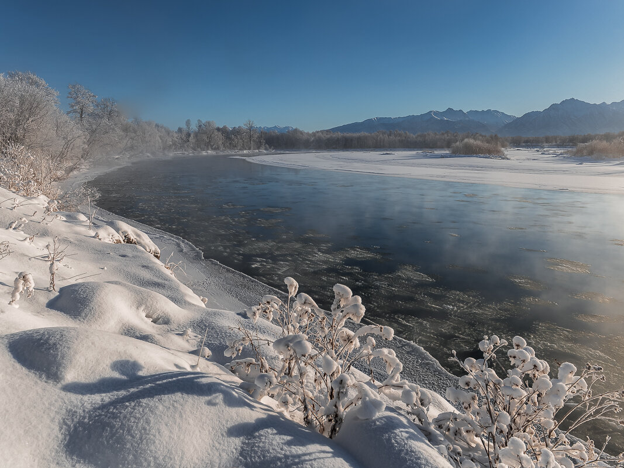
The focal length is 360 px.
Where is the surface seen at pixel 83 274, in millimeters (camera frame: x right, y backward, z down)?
(-2470, -4032, 440)

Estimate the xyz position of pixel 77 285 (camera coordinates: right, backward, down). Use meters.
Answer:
(-1.95, -3.10, 0.43)

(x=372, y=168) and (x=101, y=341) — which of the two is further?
(x=372, y=168)

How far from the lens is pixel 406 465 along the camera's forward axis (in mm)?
1499

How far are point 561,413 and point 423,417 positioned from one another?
2.11 m

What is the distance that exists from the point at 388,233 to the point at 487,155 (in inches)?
1177

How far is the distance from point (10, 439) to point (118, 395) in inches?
14.8

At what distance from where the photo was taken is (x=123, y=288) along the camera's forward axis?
3.23 m

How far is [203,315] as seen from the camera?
3.48 meters

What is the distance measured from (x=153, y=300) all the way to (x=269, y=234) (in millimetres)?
5458

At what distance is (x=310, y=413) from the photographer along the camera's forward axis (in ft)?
6.49

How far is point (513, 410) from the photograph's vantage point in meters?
1.86

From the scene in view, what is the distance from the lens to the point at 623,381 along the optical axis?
3308mm

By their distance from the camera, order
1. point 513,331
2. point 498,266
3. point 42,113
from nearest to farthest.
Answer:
1. point 513,331
2. point 498,266
3. point 42,113

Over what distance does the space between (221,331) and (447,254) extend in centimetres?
521

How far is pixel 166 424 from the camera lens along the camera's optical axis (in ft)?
5.17

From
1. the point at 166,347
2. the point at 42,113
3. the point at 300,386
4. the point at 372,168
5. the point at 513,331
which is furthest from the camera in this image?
the point at 372,168

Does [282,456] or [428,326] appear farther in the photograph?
[428,326]

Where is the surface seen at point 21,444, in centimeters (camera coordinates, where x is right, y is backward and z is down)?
(-112, -144, 81)

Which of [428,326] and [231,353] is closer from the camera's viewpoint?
[231,353]

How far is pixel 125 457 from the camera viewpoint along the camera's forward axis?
1457mm

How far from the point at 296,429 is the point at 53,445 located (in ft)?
3.25

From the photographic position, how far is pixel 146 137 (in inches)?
2314
